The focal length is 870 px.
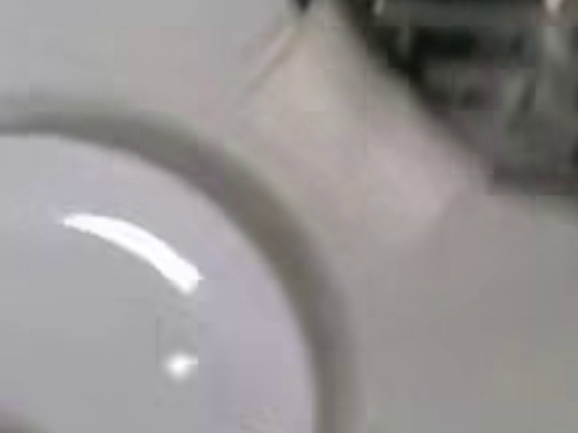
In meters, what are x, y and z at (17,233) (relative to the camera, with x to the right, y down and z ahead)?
(-0.144, 0.010, 0.479)

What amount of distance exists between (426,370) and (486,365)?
0.125ft

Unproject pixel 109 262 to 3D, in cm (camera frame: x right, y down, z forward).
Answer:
(-9.7, 2.6, 48.5)

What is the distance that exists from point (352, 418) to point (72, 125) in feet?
0.761

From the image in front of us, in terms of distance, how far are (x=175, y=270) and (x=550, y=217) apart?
0.731ft

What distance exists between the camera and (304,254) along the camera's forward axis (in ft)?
1.643

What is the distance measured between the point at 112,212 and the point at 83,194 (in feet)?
0.058

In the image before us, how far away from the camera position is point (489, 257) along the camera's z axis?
1.669ft

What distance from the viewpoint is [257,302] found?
0.483 metres

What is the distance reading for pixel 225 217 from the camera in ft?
1.537

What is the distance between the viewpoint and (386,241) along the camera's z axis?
0.503m

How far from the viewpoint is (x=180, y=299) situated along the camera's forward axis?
49.0cm

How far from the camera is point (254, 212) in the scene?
19.51 inches

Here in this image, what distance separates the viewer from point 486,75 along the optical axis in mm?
347

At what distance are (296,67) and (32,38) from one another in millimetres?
140

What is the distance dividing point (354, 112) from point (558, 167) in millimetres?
198

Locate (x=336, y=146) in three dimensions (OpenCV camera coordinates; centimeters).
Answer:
(2.8, -3.9, 49.4)

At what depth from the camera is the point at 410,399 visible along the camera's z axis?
0.517 m
